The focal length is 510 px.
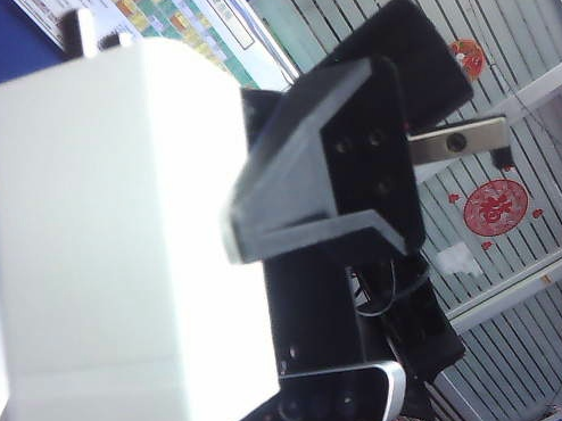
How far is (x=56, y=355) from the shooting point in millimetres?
88

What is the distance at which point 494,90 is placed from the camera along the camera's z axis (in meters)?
2.056

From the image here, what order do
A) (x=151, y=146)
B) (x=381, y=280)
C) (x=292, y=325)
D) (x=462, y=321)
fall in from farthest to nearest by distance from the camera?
(x=462, y=321), (x=381, y=280), (x=292, y=325), (x=151, y=146)

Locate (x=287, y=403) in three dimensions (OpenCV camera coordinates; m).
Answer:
(0.002, 0.069, 0.182)

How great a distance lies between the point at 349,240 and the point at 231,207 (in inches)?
2.01

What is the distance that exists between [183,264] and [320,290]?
11.6 centimetres

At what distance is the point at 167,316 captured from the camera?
8.1cm

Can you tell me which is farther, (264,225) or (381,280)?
(381,280)

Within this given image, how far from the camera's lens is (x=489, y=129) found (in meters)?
0.163

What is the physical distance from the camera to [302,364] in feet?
0.624

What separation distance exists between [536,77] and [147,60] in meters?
2.284

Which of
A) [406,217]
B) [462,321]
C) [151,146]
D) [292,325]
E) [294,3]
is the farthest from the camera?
[462,321]

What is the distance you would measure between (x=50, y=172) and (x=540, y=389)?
11.116ft

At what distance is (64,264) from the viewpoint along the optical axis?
8.8 centimetres

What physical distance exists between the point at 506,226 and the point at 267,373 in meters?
2.540

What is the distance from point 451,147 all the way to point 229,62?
54.8 centimetres

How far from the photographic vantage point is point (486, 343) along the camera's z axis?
2719 mm

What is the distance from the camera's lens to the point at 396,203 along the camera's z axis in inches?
6.22

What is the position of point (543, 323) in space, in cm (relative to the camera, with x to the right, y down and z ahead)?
(140.0, 60.5, 268.4)

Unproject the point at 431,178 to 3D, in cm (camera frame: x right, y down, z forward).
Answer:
(66.2, -14.3, 224.3)

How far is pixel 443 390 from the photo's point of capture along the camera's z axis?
9.324 ft

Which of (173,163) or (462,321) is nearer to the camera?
(173,163)

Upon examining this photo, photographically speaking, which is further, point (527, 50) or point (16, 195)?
point (527, 50)
